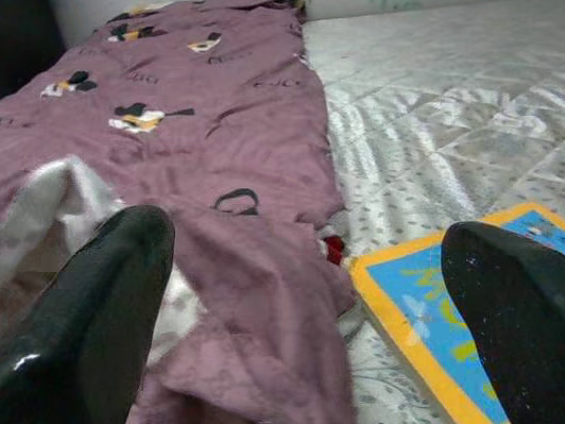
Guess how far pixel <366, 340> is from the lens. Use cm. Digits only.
28.2
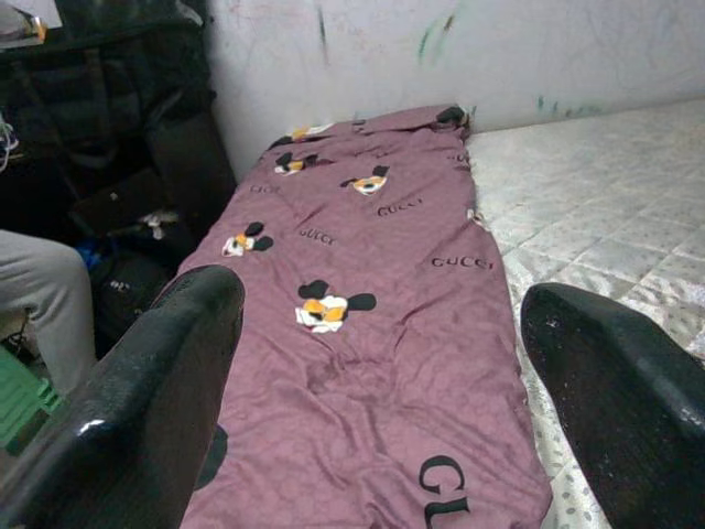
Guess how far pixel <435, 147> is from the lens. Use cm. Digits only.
116.3
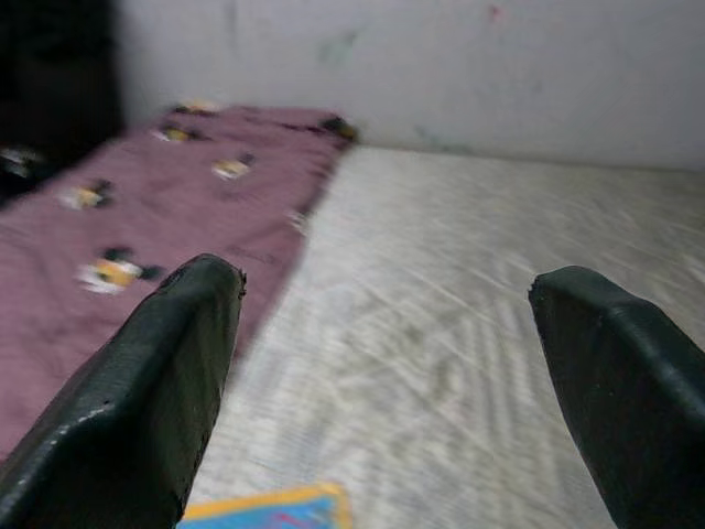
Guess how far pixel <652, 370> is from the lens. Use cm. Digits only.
6.4
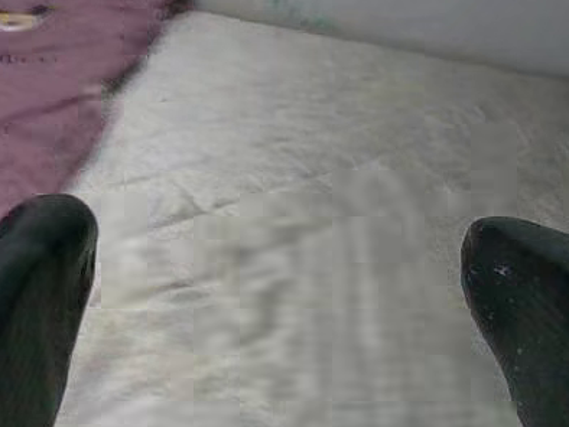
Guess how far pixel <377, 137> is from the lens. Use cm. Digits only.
99.4
